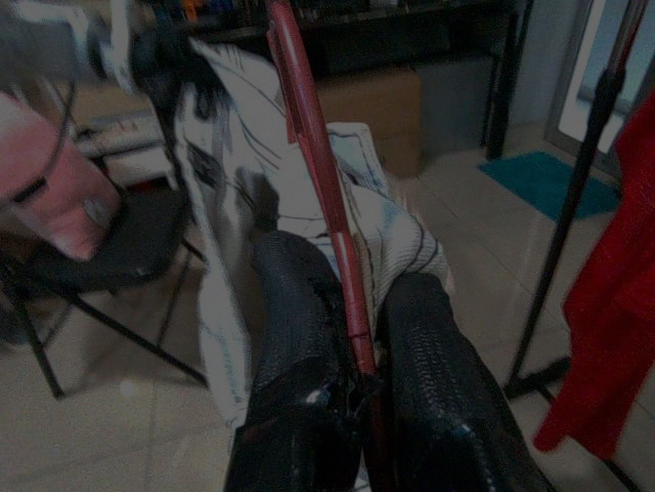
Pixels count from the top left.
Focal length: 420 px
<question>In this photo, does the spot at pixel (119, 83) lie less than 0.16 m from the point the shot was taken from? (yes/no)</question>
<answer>No.</answer>
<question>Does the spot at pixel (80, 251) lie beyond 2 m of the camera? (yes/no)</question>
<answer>No.</answer>
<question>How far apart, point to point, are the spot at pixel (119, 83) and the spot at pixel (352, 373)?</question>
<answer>0.408 m.</answer>
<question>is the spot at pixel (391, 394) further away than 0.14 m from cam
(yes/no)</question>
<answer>No.</answer>
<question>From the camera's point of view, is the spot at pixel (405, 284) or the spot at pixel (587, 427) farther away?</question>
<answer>The spot at pixel (587, 427).</answer>
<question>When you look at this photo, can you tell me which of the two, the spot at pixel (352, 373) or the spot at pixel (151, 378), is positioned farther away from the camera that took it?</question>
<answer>The spot at pixel (151, 378).</answer>
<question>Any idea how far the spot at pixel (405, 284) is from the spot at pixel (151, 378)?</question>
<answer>1.200 m.</answer>
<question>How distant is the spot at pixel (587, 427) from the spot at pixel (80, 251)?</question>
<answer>1.041 m.</answer>
